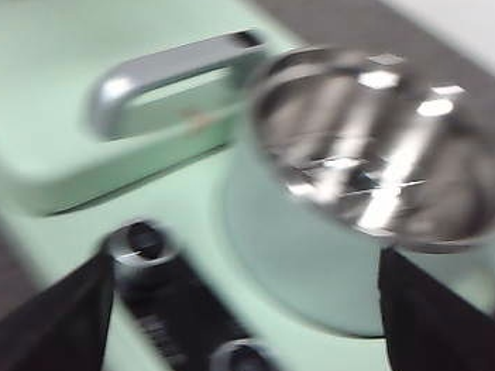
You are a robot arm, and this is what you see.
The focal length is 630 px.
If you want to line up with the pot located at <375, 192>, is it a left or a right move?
right
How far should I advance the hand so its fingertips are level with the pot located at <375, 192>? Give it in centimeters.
26.1
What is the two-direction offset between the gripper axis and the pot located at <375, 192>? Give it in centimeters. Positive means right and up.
8.4, -12.1
